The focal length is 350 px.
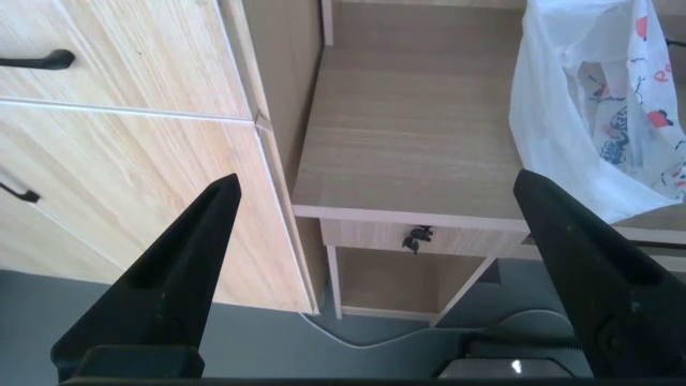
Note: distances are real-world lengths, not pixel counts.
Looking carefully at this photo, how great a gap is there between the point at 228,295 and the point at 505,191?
77.4 cm

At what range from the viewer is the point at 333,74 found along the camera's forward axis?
1.937 ft

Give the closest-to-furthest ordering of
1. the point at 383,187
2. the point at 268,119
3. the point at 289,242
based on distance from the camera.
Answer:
the point at 268,119 < the point at 383,187 < the point at 289,242

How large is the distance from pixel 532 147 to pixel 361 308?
692 millimetres

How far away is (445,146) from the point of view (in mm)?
505

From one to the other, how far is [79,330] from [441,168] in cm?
45.6

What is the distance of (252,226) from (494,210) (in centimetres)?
36.8

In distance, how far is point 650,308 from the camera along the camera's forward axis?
0.074m

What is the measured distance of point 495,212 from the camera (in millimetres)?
445

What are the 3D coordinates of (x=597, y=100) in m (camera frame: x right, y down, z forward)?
(0.391, -0.153, 0.542)

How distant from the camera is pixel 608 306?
8.4cm

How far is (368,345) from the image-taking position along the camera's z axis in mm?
1046

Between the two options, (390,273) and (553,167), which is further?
(390,273)

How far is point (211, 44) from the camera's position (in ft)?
0.996

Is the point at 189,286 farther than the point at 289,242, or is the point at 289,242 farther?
the point at 289,242

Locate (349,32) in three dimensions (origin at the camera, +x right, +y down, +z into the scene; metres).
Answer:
(0.015, -0.308, 0.657)

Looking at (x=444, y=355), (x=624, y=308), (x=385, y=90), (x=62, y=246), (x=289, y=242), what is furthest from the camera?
(x=444, y=355)

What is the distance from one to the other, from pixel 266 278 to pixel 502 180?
0.542m

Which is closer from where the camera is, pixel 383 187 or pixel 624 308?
pixel 624 308

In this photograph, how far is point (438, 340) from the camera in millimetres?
1051

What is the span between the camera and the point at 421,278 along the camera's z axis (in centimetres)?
102.7

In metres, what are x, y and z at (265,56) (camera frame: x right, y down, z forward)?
(-0.077, -0.144, 0.358)

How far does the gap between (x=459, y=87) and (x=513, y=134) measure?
0.140m
